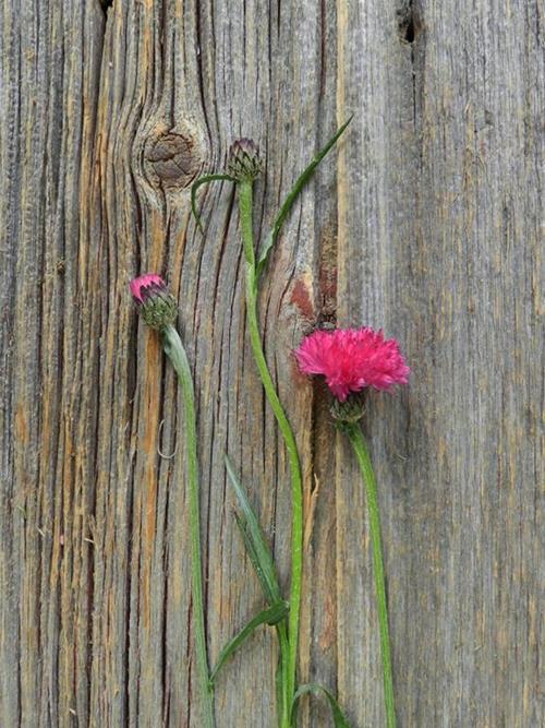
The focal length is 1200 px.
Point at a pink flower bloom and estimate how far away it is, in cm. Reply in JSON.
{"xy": [352, 360], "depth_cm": 38.2}
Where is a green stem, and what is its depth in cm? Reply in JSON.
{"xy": [285, 431], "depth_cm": 39.7}
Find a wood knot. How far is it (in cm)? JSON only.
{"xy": [172, 159], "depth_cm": 41.5}
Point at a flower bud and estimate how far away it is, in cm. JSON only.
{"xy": [154, 300], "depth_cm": 40.3}
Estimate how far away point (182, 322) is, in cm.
41.3
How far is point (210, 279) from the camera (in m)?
0.412
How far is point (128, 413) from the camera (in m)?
0.412
